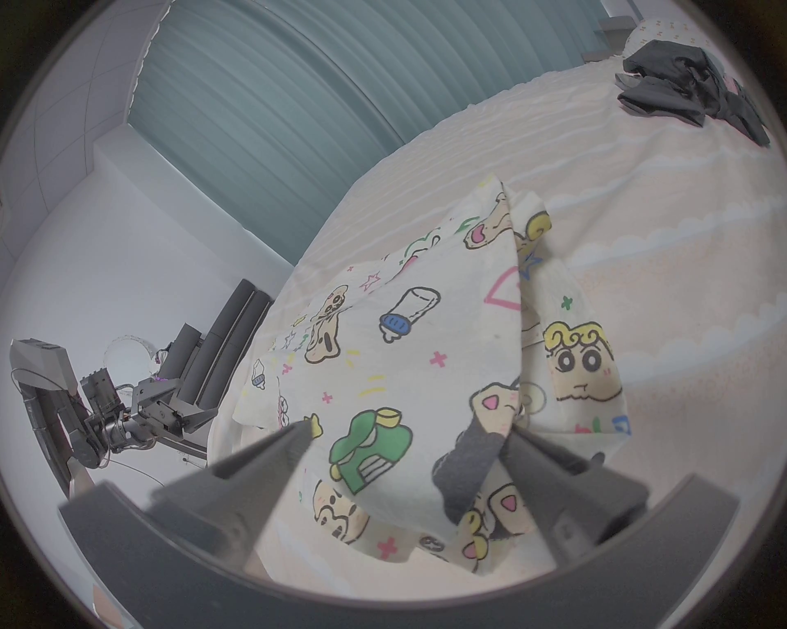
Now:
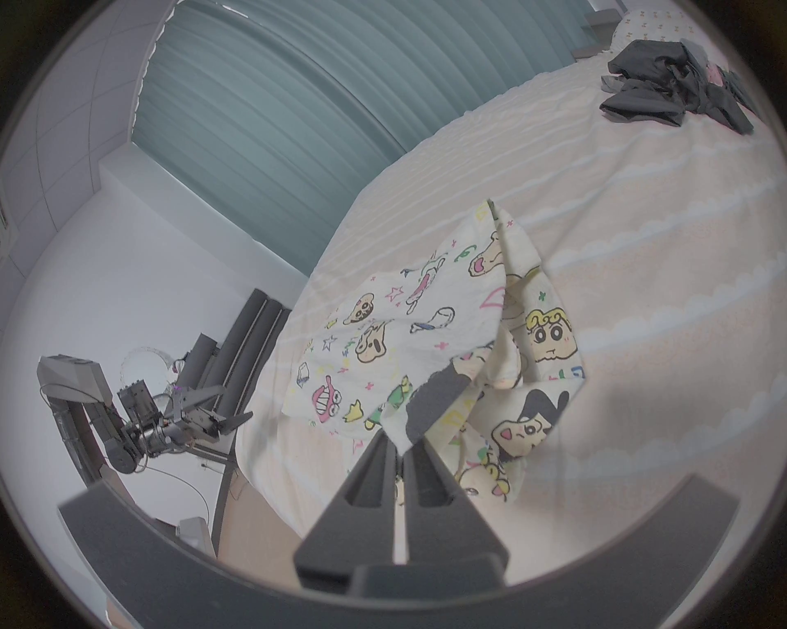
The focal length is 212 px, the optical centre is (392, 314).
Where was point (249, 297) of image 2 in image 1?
[236, 287]
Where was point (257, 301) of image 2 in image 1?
[244, 292]
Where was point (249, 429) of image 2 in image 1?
[219, 431]
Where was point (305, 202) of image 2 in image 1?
[297, 192]
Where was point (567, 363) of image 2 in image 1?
[606, 408]
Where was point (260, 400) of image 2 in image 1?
[230, 399]
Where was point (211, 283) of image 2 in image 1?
[198, 271]
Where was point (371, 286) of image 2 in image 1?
[348, 276]
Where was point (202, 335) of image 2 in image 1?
[186, 326]
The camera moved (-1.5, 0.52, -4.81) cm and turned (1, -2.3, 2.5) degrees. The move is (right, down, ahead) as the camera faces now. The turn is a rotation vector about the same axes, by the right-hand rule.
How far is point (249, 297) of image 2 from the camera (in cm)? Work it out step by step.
Match in image 1: (236, 287)
Lens distortion: too large to triangulate
Depth by eye ≈ 186.1 cm
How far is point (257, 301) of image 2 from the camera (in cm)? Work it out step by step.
Match in image 1: (244, 292)
Lens distortion: too large to triangulate
Depth by eye ≈ 185.5 cm
